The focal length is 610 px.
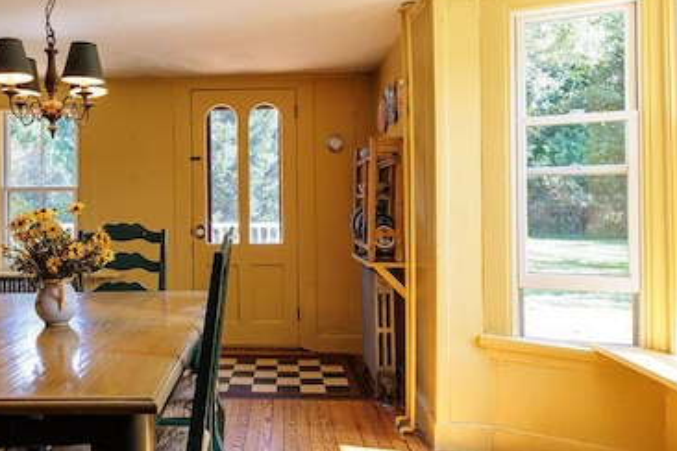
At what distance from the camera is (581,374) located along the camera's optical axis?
9.59 feet

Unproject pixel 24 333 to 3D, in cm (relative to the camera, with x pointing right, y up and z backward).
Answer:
(-104, -36, -191)

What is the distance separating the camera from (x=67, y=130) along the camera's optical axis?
15.9 feet

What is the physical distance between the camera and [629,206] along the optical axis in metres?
2.86

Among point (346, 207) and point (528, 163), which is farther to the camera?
point (346, 207)

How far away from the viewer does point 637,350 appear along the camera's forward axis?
9.17 ft

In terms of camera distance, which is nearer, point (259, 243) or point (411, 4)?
point (411, 4)

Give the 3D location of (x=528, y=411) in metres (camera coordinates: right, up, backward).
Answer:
(0.86, -0.86, -3.04)

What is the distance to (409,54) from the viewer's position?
346 cm

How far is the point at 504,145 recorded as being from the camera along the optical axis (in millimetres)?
3027

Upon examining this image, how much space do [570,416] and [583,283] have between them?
0.60 m

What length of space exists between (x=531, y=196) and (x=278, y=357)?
2556 mm

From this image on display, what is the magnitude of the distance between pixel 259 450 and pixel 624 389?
164 cm

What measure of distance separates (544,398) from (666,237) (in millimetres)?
876

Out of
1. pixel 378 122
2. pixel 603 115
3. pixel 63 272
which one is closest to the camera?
pixel 63 272

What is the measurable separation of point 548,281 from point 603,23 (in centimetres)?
118

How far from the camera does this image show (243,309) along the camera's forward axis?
5007 millimetres

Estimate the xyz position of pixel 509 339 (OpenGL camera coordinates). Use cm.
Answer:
(78, -53, -304)

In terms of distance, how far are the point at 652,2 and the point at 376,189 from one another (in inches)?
62.2

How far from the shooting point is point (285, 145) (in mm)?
4988

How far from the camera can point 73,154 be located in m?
4.87

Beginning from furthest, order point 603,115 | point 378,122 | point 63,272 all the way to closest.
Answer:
1. point 378,122
2. point 603,115
3. point 63,272

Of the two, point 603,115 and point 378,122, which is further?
point 378,122
